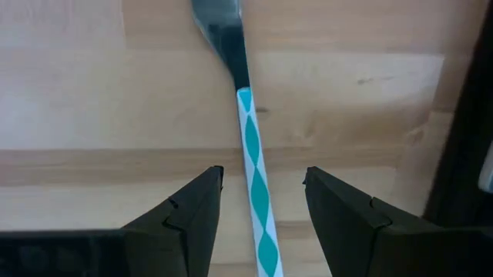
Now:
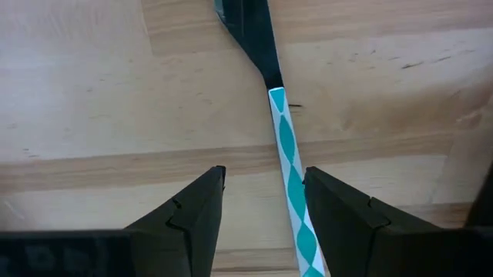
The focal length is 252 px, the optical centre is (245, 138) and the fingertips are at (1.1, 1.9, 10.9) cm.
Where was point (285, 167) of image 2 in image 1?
[249, 172]
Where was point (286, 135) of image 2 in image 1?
[251, 138]
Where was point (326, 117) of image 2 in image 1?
[289, 123]
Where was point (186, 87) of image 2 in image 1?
[156, 83]
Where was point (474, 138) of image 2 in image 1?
[418, 154]
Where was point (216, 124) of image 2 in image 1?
[183, 123]
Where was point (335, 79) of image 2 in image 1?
[299, 88]
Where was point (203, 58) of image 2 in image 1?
[176, 56]
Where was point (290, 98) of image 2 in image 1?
[256, 102]
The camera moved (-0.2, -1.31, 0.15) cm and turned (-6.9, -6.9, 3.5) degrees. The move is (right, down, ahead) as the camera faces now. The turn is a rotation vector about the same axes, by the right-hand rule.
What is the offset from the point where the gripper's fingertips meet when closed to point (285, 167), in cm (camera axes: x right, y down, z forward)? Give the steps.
In image 1: (249, 172)
Lens distortion: small
Corrected for the turn = (249, 172) rotated by (6.9, 6.9, -3.5) degrees = (281, 140)
Shift in y = 140 − 167 = -27 px
Pixels from centre = 140 − 138 = 2 px
Depth = (focal length × move down − pixels from centre × move ahead) ÷ shift = (252 × (-1.31) − 2 × 0.15) ÷ (-27) = (-330.12 − 0.3) ÷ (-27) = -330.42 ÷ (-27) = 12.2 cm
Right of the camera = (x − centre x) × depth ÷ focal length = (285 − 245) × 12.2 ÷ 252 = 1.9 cm
Down from the camera = (y − centre y) × depth ÷ focal length = (167 − 138) × 12.2 ÷ 252 = 1.4 cm
From the fingertips = (right, down, depth) − fingertips = (1.9, 1.4, 12.2) − (1.1, 1.9, 10.9) = (0.8, -0.5, 1.3) cm
Is that point where the fingertips would close? maybe
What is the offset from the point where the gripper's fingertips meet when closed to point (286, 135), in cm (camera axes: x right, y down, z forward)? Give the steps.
In image 1: (251, 138)
Lens distortion: small
Corrected for the turn = (251, 138) rotated by (6.9, 6.9, -3.5) degrees = (281, 106)
Shift in y = 106 − 135 = -29 px
Pixels from centre = 106 − 138 = -32 px
Depth = (focal length × move down − pixels from centre × move ahead) ÷ shift = (252 × (-1.31) − (-32) × 0.15) ÷ (-29) = (-330.12 − (-4.8)) ÷ (-29) = -325.32 ÷ (-29) = 11.2 cm
Right of the camera = (x − centre x) × depth ÷ focal length = (286 − 245) × 11.2 ÷ 252 = 1.8 cm
Down from the camera = (y − centre y) × depth ÷ focal length = (135 − 138) × 11.2 ÷ 252 = -0.1 cm
From the fingertips = (right, down, depth) − fingertips = (1.8, -0.1, 11.2) − (1.1, 1.9, 10.9) = (0.7, -2.0, 0.3) cm
Is that point where the fingertips would close? maybe
